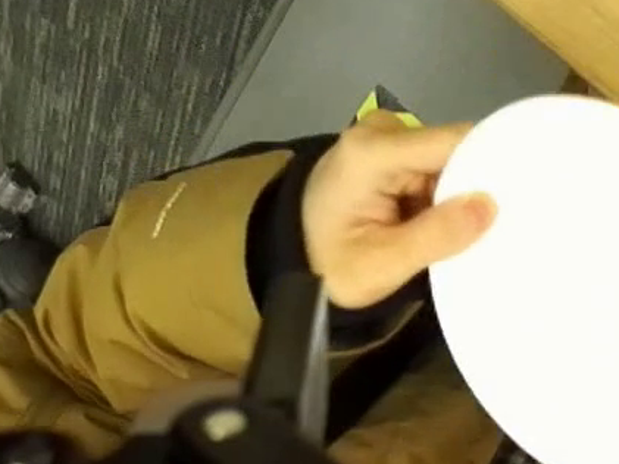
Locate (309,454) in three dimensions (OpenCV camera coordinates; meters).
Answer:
(0.000, 0.022, 0.110)

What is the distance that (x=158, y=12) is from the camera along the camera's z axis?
2239mm

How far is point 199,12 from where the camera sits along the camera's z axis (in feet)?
7.105

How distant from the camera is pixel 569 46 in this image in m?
0.566

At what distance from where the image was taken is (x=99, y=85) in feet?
8.093

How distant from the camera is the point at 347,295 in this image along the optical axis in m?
0.453

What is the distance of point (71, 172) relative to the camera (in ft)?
8.817

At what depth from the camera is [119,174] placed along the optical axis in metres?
2.572

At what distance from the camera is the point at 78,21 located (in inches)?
94.72

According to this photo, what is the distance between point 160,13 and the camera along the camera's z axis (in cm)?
223.7
